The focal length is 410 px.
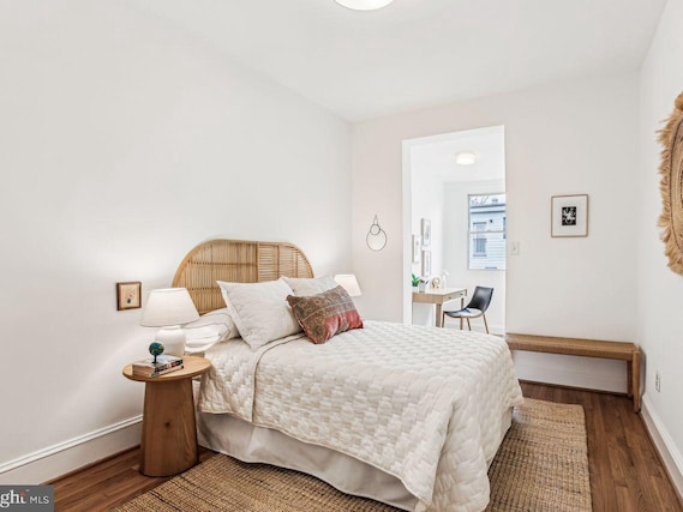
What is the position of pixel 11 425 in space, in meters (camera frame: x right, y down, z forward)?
(-1.55, 0.79, 1.98)

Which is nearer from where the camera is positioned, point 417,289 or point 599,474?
point 599,474

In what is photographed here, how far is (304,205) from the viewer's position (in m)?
3.88

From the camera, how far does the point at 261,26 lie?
2.72m

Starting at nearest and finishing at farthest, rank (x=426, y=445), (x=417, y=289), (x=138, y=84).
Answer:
1. (x=426, y=445)
2. (x=138, y=84)
3. (x=417, y=289)

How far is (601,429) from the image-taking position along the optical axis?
2.65 metres

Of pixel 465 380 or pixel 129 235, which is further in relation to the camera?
pixel 129 235

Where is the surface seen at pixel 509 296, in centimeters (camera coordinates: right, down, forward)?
(156, 38, 376)

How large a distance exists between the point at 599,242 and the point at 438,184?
3320mm

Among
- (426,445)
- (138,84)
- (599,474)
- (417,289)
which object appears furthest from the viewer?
(417,289)

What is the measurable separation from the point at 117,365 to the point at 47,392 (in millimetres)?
352

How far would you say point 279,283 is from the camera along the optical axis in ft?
9.51

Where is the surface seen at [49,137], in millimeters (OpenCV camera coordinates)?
(-1470, -600, 2126)

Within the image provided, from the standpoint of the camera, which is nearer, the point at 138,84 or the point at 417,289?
the point at 138,84

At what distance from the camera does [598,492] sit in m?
1.94

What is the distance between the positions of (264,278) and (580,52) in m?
2.95

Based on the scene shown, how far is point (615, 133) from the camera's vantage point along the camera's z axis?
3332 mm

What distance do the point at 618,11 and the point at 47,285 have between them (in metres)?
3.61

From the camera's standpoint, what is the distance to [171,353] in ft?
7.76

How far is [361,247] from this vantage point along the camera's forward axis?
15.0ft

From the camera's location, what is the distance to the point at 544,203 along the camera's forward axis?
3.62 metres

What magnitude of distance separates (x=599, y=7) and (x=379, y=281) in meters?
2.94

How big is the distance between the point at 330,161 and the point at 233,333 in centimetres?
229
